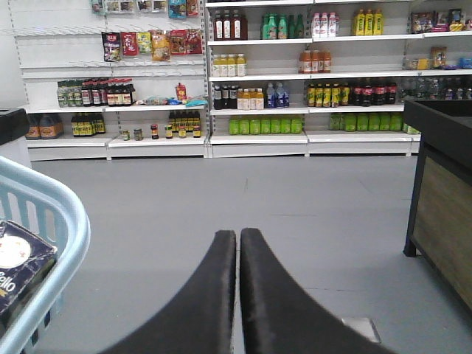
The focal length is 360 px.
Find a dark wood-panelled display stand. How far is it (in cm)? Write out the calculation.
Pixel: (439, 224)
Endpoints: (437, 101), (437, 269)
Size in pixels = 269 - 101 = 168 px
Real size ~ 69.4 cm
Distance from the camera = focal length * real size / size in pixels = 360 * 69.4 / 168 = 148.7 cm
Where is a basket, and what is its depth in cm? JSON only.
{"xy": [35, 200], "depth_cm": 30.0}
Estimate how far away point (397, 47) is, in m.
3.303
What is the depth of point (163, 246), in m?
2.032
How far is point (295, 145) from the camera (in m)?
3.275
